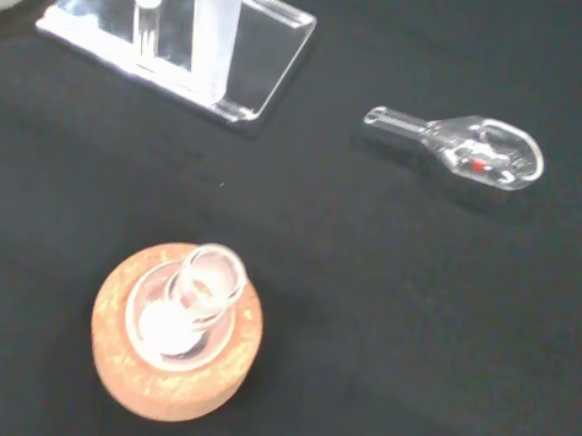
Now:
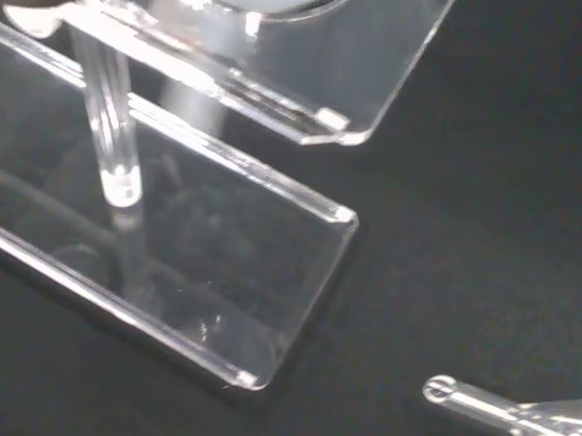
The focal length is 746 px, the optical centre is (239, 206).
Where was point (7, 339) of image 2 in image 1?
[71, 87]
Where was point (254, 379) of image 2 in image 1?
[247, 116]
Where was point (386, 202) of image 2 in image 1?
[333, 16]
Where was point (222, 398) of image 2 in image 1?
[226, 126]
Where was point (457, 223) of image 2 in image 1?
[383, 30]
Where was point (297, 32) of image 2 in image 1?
out of view
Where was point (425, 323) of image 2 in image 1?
[363, 87]
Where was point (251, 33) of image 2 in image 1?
out of view
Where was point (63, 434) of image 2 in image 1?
[117, 143]
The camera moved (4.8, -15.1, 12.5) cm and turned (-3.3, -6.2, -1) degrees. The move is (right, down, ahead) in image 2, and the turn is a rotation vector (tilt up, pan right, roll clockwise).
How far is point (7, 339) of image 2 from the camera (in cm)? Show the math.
Same point in image 1: (71, 87)
Lens distortion: small
With the camera's turn undone = (71, 87) rotated by (3.3, 6.2, 1) degrees = (155, 43)
Shift in y = 43 − 339 = -296 px
Pixels from centre = 43 − 206 = -163 px
Depth = (focal length × move down − pixels from centre × move ahead) / shift = (746 × (-15.1) − (-163) × 12.5) / (-296) = (-11264.6 − (-2037.5)) / (-296) = -9227.1 / (-296) = 31.2 cm
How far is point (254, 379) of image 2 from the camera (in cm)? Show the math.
Same point in image 1: (247, 116)
Lens distortion: small
With the camera's turn undone = (247, 116) rotated by (3.3, 6.2, 1) degrees = (331, 72)
Shift in y = 72 − 379 = -307 px
Pixels from centre = 72 − 206 = -134 px
Depth = (focal length × move down − pixels from centre × move ahead) / shift = (746 × (-15.1) − (-134) × 12.5) / (-307) = (-11264.6 − (-1675)) / (-307) = -9589.6 / (-307) = 31.2 cm
